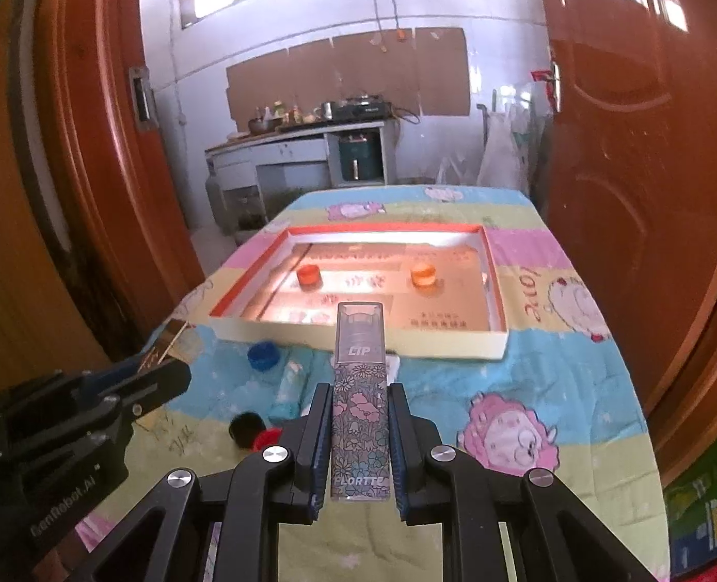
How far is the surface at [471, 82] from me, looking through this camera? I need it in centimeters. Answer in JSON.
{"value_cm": 168.5}

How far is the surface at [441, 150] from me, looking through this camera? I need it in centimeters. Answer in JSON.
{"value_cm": 197.6}

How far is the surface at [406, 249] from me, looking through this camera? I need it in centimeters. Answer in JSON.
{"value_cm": 44.3}

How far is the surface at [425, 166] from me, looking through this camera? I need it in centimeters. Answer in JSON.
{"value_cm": 206.3}

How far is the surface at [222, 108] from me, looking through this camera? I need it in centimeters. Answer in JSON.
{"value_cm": 213.3}

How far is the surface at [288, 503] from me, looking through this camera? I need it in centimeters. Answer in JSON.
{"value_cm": 6.3}

